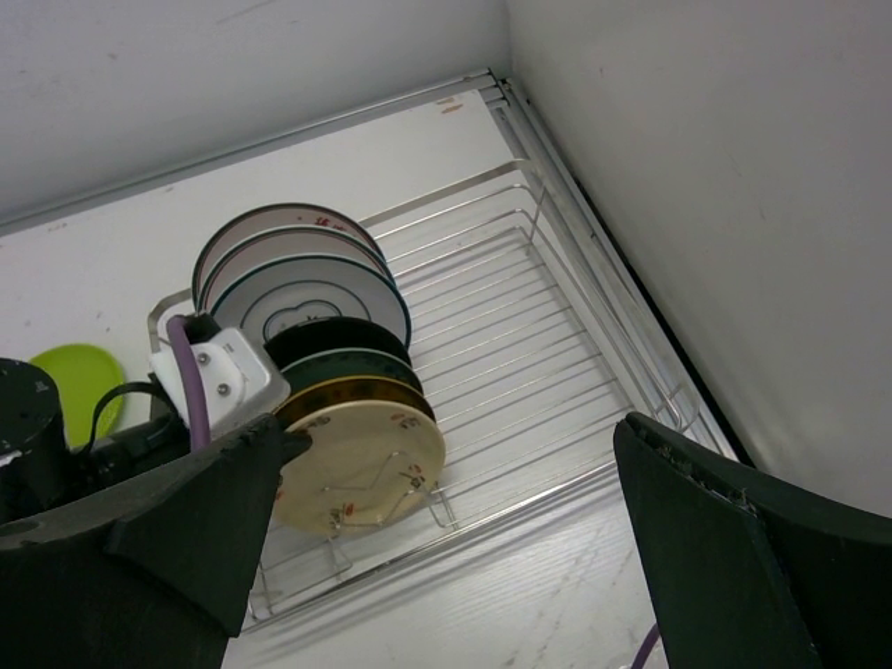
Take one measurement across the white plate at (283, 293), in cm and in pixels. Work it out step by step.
Physical size: about 15.0 cm
Edges: (219, 298), (403, 301)
Apparent size = sqrt((403 - 219)^2 + (301 - 298)^2) = 184 px
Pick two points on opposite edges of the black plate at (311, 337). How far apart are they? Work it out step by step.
Physical size: about 10.8 cm
Edges: (266, 343), (400, 341)
Apparent size = sqrt((400 - 266)^2 + (343 - 341)^2) = 134 px
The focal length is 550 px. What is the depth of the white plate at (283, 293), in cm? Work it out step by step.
Distance = focal length * physical size / apparent size = 550 * 15.0 / 184 = 44.8 cm
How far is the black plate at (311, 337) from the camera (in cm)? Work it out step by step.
Distance = focal length * physical size / apparent size = 550 * 10.8 / 134 = 44.3 cm
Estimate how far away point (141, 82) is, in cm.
67.9
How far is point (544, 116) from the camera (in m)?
0.738
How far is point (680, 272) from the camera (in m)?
0.532
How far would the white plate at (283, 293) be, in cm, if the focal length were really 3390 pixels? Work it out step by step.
Distance = focal length * physical size / apparent size = 3390 * 15.0 / 184 = 276.4 cm
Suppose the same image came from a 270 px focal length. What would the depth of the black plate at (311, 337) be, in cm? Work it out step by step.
Distance = focal length * physical size / apparent size = 270 * 10.8 / 134 = 21.8 cm
